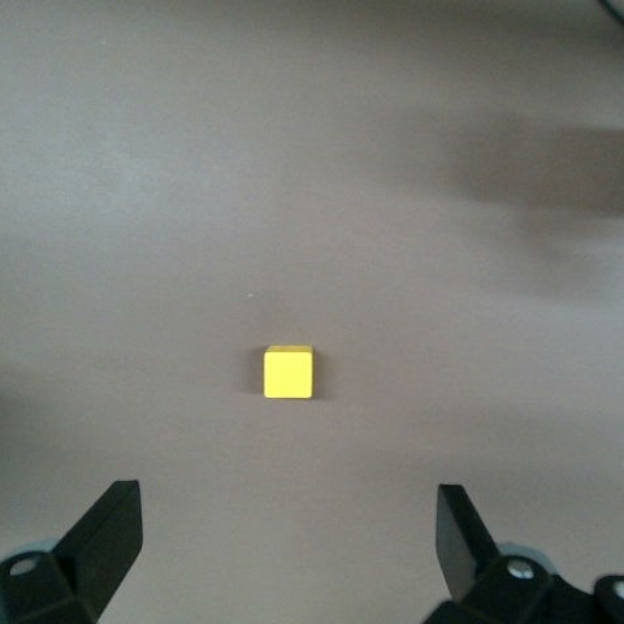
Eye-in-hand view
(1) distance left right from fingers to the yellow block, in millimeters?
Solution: 27mm left
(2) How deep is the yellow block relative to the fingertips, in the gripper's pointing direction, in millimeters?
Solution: 366mm
